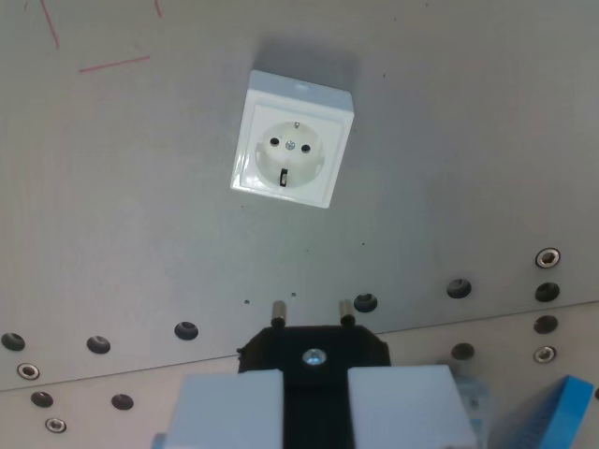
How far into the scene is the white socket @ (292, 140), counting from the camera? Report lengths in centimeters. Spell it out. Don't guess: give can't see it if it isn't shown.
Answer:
Thirty-three centimetres.
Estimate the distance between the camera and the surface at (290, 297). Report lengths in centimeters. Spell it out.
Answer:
Forty-three centimetres.
